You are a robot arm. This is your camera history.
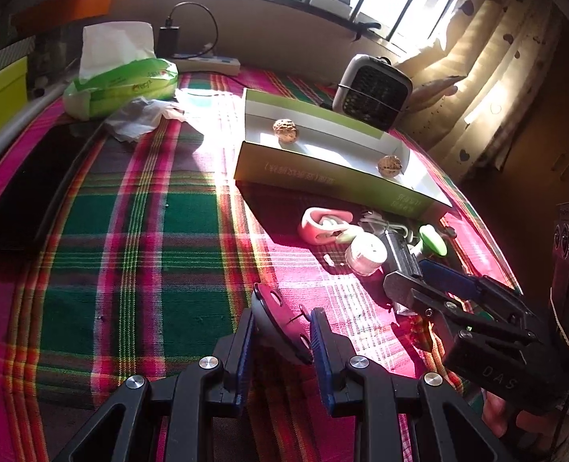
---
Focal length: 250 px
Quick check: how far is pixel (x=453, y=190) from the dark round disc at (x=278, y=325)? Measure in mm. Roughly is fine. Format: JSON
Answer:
{"answer_mm": 478}
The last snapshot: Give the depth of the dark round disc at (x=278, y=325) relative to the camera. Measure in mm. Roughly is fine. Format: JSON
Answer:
{"answer_mm": 99}
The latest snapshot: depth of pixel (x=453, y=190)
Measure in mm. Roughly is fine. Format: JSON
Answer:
{"answer_mm": 408}
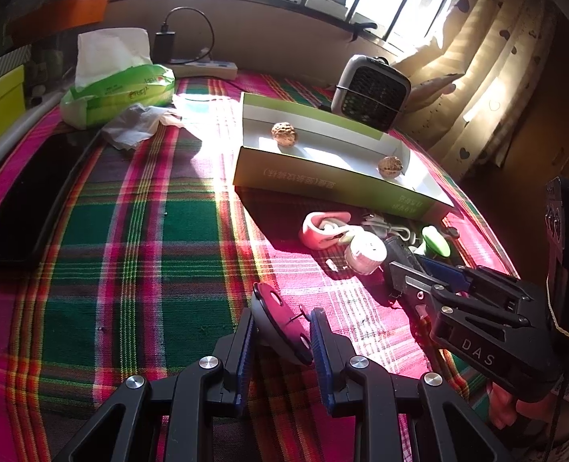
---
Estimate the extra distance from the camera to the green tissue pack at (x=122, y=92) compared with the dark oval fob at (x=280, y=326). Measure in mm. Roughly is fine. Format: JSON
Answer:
{"answer_mm": 99}
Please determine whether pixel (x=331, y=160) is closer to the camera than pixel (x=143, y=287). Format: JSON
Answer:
{"answer": false}
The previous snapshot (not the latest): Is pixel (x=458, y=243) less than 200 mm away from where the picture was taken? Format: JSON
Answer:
{"answer": false}
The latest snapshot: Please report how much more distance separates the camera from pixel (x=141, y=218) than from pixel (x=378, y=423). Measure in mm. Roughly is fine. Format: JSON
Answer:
{"answer_mm": 101}
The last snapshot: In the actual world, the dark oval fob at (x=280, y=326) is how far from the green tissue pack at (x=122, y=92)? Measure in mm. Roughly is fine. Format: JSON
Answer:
{"answer_mm": 283}
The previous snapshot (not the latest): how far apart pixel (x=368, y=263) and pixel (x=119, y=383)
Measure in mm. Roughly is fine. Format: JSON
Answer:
{"answer_mm": 164}
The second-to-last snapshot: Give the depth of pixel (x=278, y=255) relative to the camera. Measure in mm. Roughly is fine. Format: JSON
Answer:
{"answer_mm": 158}
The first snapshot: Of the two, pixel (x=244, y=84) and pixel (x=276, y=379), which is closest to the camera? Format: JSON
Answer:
{"answer": "pixel (x=276, y=379)"}
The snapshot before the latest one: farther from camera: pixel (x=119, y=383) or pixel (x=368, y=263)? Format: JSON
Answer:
{"answer": "pixel (x=368, y=263)"}
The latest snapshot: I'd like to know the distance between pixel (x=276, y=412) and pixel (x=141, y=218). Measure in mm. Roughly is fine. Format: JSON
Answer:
{"answer_mm": 142}
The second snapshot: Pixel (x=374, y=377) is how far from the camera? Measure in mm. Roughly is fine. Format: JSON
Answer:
{"answer_mm": 64}
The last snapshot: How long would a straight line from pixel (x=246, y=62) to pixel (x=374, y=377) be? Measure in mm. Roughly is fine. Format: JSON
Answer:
{"answer_mm": 684}
